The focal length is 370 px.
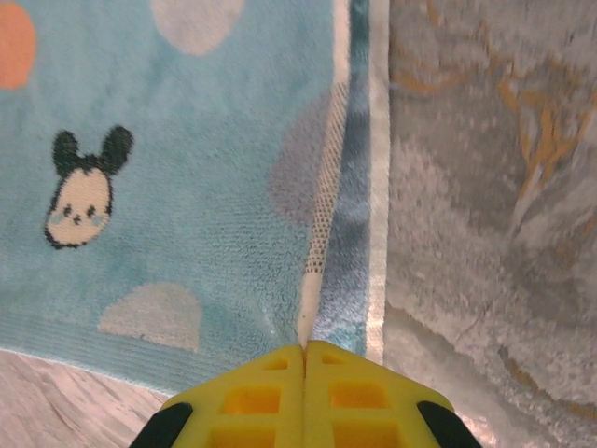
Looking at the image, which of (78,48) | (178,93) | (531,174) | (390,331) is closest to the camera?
(531,174)

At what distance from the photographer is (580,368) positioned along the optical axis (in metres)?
0.11

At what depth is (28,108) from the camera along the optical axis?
0.19 meters

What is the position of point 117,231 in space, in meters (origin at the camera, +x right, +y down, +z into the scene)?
(-0.082, 0.003, 0.163)

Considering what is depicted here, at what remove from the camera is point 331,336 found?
0.13 meters

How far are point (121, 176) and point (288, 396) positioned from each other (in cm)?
13.5

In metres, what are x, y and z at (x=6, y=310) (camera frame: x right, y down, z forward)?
(-0.151, 0.044, 0.185)

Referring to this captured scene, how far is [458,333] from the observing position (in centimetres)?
11.9

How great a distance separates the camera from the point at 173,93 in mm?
153

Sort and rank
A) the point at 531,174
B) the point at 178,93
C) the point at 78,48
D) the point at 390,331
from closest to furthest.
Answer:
1. the point at 531,174
2. the point at 390,331
3. the point at 178,93
4. the point at 78,48

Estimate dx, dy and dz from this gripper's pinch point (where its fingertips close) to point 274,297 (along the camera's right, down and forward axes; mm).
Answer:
(-10, -10, 36)

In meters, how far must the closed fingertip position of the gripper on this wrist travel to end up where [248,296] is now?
0.05

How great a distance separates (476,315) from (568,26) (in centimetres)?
8.8

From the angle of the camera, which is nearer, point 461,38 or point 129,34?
point 461,38

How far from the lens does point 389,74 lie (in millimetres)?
121

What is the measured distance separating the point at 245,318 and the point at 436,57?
110mm

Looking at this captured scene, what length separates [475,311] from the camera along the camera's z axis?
11.6 cm

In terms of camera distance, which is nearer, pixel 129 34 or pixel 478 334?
pixel 478 334

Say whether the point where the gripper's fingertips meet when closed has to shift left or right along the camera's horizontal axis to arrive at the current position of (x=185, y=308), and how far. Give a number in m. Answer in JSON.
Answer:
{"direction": "left", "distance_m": 0.047}

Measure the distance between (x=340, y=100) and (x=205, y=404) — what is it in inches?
3.99

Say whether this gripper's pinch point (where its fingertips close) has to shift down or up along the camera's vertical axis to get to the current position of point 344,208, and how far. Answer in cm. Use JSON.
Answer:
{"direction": "up", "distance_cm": 4.1}

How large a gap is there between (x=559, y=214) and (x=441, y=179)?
0.112ft

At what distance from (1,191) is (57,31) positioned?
0.296 ft

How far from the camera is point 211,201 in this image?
0.14 metres

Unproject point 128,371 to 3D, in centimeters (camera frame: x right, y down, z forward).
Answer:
(-7.1, 6.1, 15.0)

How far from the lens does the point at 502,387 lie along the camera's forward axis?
4.51 inches

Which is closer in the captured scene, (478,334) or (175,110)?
(478,334)
